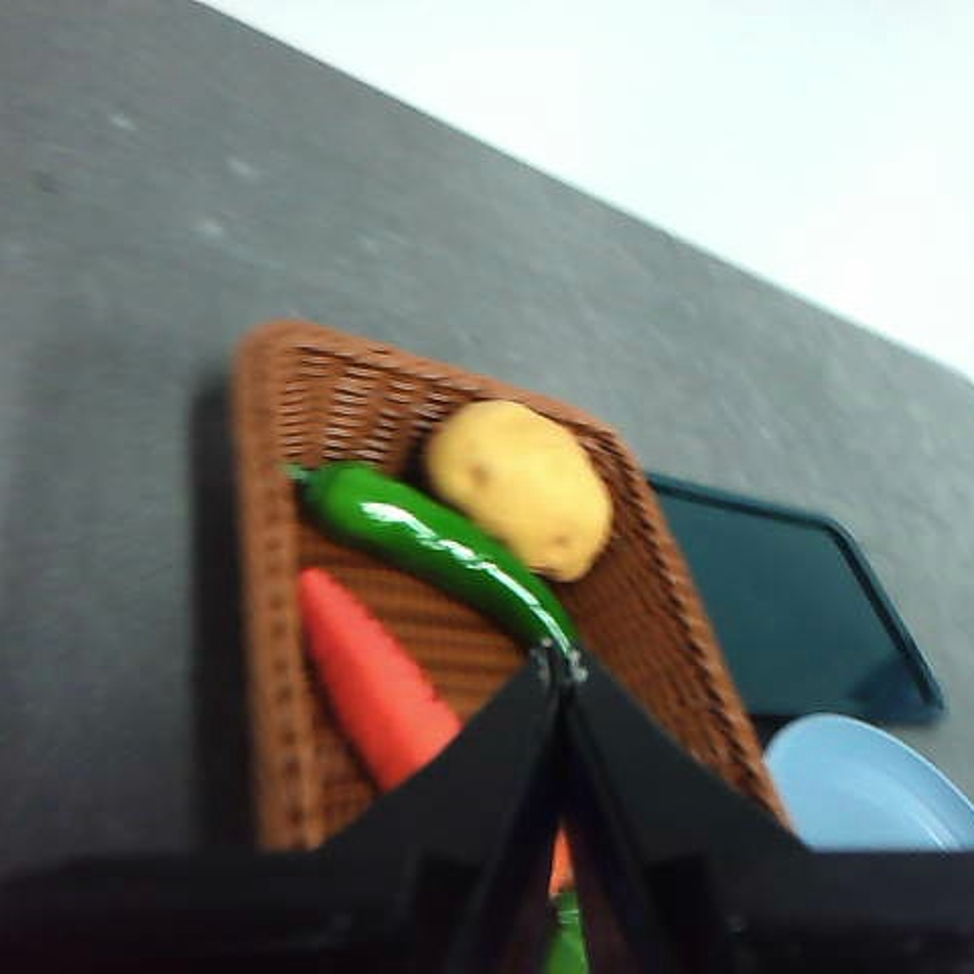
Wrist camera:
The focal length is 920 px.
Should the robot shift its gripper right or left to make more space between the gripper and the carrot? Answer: Right
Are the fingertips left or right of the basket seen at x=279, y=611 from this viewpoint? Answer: Right
